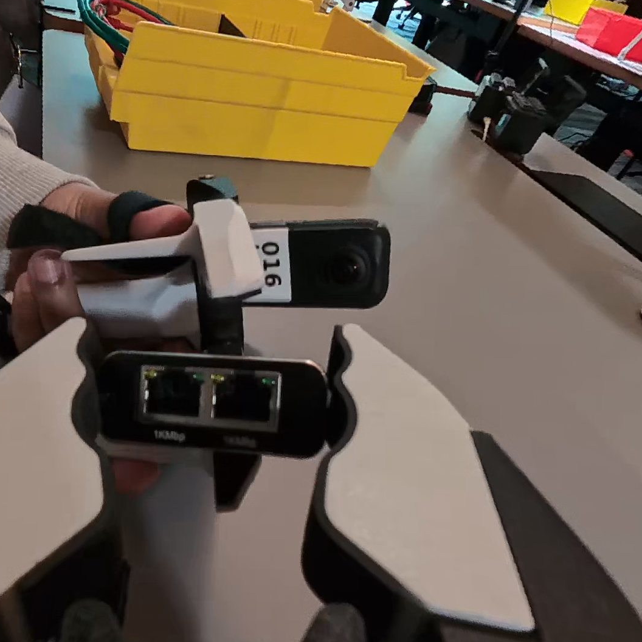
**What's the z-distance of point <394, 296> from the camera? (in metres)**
Point <394, 296> sits about 0.387 metres away.

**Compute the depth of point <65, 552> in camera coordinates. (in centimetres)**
Approximately 5.9 centimetres.

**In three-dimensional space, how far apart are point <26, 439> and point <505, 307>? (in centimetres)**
About 39.9 centimetres apart.

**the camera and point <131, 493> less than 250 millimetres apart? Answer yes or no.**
yes

